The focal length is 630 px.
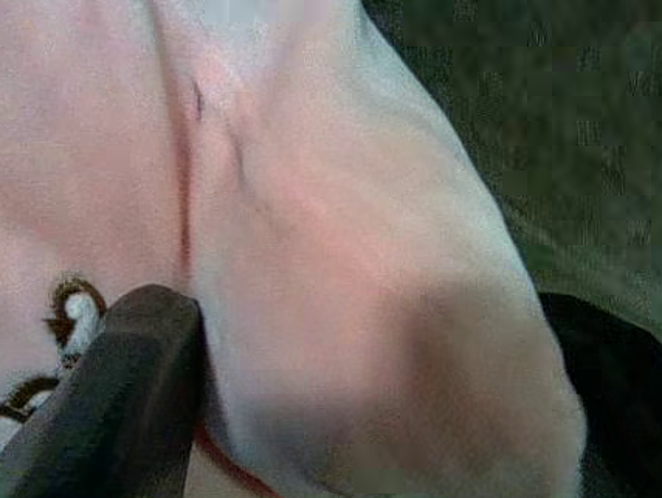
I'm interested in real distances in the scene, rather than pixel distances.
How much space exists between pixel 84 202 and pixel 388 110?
0.167 ft

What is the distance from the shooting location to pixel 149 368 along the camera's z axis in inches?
2.73

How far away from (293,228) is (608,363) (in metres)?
0.040

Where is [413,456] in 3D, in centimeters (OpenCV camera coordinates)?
(0.9, 2.3, 6.9)

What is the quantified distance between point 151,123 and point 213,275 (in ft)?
0.092

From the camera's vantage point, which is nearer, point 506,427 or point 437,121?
point 506,427

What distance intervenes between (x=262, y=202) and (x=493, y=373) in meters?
0.038

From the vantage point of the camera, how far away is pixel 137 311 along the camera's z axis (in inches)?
3.26

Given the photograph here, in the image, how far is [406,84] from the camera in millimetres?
91

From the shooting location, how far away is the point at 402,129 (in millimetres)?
82

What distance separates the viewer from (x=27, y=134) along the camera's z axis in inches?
3.86

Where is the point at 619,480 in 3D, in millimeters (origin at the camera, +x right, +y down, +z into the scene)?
(31, 25, 67)

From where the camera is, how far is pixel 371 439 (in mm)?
72

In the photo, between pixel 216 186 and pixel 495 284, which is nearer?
pixel 495 284

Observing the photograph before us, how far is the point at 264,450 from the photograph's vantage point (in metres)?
0.082

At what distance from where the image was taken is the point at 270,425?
8.0 cm

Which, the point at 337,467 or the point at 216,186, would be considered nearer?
the point at 337,467

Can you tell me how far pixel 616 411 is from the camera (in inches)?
2.67

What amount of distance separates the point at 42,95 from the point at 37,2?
0.049ft

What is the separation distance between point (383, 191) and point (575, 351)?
0.095ft

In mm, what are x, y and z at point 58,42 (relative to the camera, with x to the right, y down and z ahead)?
(-44, -33, 99)
